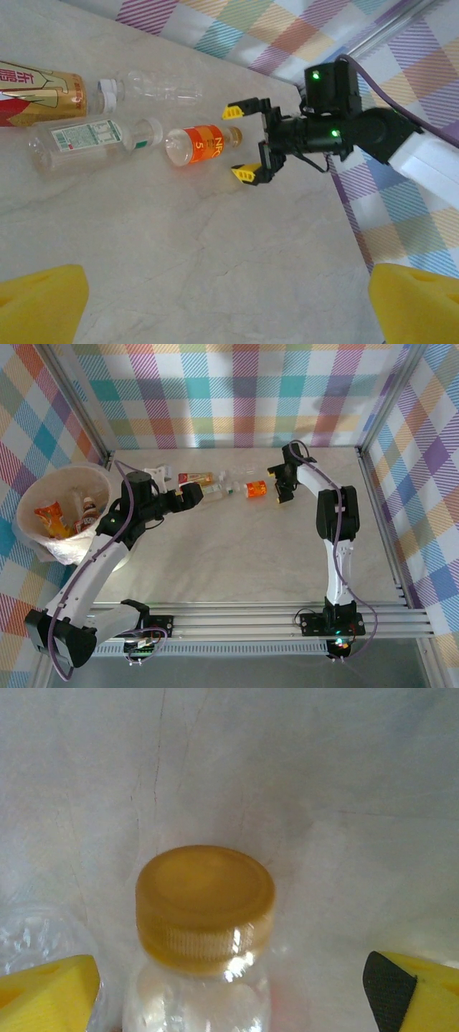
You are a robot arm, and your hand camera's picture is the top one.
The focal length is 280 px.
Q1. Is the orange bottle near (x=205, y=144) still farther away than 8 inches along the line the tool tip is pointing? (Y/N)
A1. Y.

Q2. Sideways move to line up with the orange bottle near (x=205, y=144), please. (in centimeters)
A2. 3.1 centimeters left.

